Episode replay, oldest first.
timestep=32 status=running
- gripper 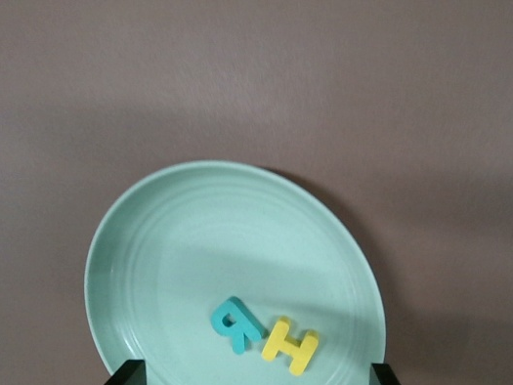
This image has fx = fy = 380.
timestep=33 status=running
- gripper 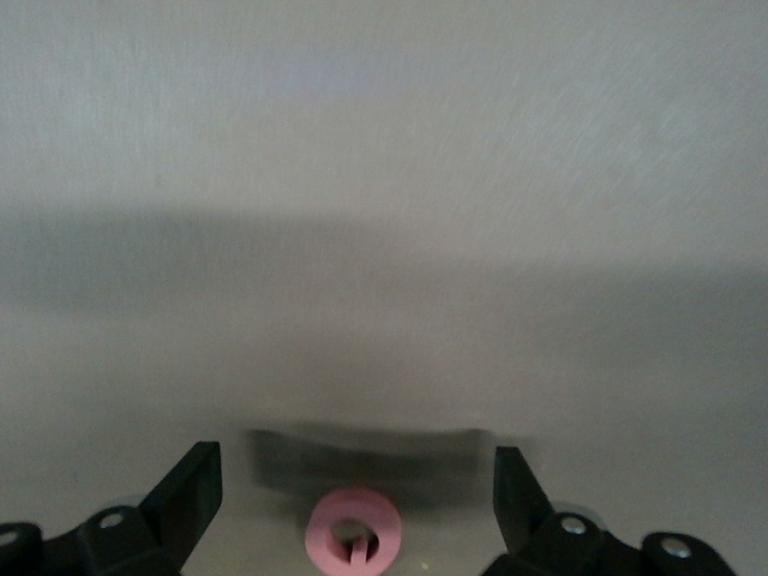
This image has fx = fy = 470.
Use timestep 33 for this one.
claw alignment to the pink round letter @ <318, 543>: 1.3 centimetres to the left and 2.4 centimetres down
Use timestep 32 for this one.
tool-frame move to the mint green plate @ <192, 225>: 4.9 centimetres to the left, 6.3 centimetres up and 9.1 centimetres forward
